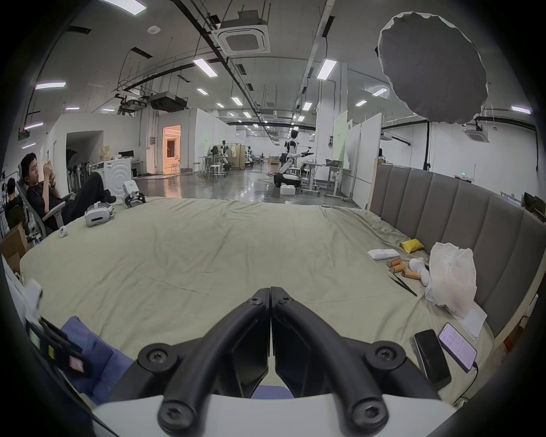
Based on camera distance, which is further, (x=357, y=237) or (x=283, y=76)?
(x=283, y=76)

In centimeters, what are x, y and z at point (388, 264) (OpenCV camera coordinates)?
(39.5, 15.5, 45.3)

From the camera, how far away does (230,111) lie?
627.2 centimetres

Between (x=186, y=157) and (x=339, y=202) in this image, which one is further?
(x=186, y=157)

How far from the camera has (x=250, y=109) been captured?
6337 mm

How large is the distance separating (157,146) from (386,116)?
36.228 ft

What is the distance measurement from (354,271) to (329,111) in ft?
20.316

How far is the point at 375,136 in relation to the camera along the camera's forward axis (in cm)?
209.0

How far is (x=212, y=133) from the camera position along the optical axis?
6417 millimetres

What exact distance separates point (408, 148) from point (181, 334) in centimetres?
945.7

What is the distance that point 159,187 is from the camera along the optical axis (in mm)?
3921

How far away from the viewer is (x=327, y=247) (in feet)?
1.832

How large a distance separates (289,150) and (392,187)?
335.6 cm

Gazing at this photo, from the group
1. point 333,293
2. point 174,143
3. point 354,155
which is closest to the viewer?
point 333,293

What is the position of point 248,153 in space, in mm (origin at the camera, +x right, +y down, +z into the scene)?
(-1079, -2807, 6518)

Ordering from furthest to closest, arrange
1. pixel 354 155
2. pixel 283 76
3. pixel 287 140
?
pixel 283 76 → pixel 287 140 → pixel 354 155

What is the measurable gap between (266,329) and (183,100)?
319.06 inches

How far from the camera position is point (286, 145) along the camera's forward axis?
3.770 m

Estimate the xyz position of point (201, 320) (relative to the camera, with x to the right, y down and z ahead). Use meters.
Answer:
(-0.139, 0.197, 0.253)

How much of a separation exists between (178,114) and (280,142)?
478.6 cm

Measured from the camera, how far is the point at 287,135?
21.109 feet

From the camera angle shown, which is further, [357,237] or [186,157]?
[186,157]

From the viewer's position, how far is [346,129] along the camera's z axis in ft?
10.134
